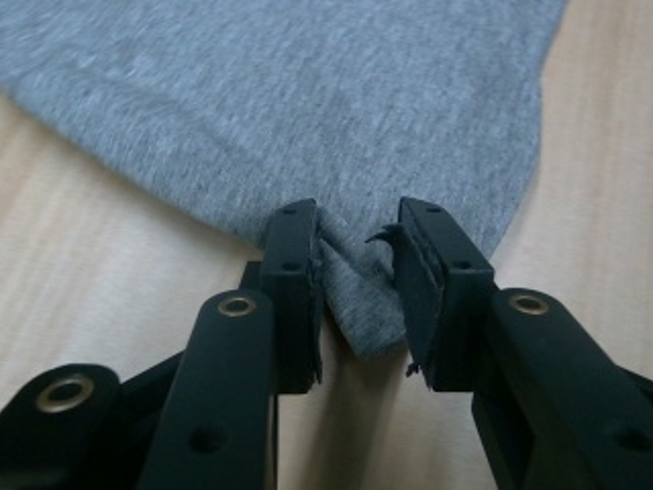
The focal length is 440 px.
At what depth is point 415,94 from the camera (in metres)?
0.127

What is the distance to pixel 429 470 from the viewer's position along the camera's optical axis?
101mm

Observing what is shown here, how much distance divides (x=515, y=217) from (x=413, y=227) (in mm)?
45

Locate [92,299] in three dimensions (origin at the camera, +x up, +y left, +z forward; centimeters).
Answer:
(-1.3, 5.8, 11.0)

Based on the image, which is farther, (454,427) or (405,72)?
(405,72)

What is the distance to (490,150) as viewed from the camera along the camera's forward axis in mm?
120

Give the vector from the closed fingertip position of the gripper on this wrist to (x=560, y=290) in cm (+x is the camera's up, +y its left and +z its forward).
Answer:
(-1.0, -5.3, 0.8)

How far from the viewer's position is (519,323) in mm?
68

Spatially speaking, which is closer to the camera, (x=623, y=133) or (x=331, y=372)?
(x=331, y=372)

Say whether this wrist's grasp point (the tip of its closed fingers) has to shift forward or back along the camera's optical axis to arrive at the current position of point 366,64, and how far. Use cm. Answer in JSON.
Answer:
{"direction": "forward", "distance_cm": 1.9}

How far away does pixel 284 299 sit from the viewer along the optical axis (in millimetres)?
77

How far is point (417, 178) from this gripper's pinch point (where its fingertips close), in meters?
0.023

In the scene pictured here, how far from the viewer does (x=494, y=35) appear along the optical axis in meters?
0.144

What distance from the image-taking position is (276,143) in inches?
4.48

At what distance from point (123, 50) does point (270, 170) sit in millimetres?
58

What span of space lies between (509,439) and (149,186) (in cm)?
9.1

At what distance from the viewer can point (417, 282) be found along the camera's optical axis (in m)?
0.088

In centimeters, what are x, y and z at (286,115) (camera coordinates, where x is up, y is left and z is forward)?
(3.5, 1.1, 11.9)

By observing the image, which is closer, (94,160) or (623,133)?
(94,160)

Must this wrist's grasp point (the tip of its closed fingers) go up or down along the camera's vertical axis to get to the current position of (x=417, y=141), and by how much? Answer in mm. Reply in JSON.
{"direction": "up", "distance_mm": 30}

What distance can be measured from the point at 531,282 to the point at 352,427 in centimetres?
6.1

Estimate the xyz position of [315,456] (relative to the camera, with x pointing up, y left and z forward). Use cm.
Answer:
(-4.8, 0.3, 10.1)

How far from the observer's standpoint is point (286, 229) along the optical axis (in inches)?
3.54

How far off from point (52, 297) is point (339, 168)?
7.8 cm

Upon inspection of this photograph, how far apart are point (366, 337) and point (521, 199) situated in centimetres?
5.9
